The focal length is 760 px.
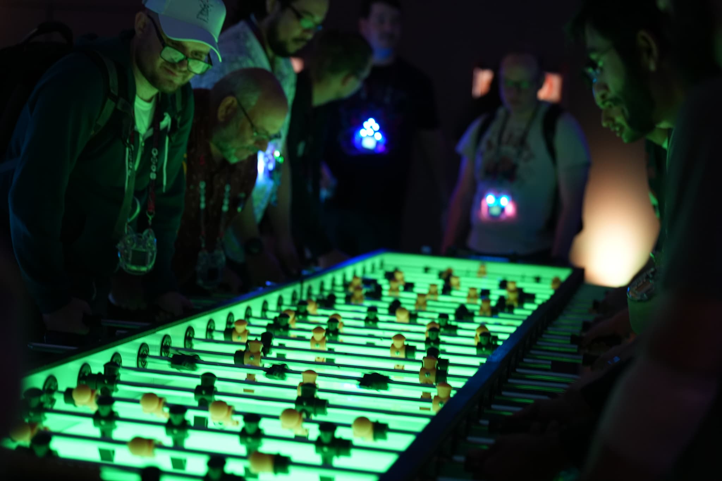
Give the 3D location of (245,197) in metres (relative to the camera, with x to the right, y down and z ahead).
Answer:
(-0.51, -0.19, 3.33)

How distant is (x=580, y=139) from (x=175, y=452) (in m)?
3.60

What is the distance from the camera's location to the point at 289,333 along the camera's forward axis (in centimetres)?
231

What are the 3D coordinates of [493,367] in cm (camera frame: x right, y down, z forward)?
(31, 29, 175)

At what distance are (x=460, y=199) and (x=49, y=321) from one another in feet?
10.7

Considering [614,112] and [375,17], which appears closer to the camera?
[614,112]

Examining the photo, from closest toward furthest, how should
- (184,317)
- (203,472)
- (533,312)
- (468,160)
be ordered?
(203,472)
(184,317)
(533,312)
(468,160)

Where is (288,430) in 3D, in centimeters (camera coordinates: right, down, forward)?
(-14, 37, 147)

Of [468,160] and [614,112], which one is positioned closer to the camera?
[614,112]

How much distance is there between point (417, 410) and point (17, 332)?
1.05m

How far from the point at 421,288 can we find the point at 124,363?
1678 millimetres

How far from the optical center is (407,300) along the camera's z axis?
297 centimetres

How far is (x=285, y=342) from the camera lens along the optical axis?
2.20 m

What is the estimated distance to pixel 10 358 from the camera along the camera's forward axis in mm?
727

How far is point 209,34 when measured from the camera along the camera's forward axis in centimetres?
234

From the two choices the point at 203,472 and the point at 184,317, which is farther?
the point at 184,317

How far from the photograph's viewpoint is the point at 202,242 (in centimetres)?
309

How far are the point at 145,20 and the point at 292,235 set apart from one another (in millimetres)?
2558

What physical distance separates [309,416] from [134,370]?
47 cm

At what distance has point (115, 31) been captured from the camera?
14.1 feet

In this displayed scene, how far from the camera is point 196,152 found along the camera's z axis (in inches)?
120

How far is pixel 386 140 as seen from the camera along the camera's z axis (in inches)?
205

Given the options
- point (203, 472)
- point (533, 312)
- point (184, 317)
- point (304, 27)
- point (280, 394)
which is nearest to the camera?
point (203, 472)
